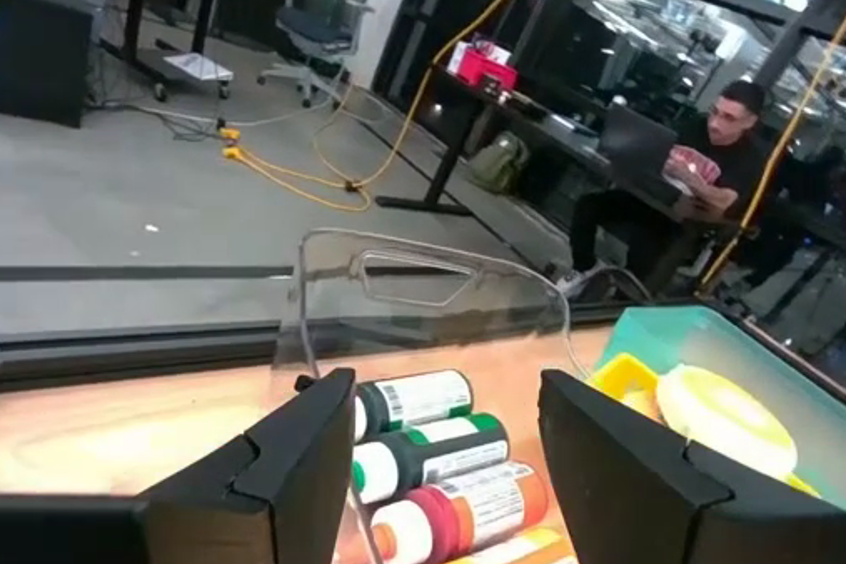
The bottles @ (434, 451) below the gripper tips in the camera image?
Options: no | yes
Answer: yes
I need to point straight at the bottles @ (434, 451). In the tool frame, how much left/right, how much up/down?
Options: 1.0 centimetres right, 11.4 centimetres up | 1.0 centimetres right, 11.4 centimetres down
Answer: 1.0 centimetres right, 11.4 centimetres down
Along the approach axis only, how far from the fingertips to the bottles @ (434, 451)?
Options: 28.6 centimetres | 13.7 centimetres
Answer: 13.7 centimetres
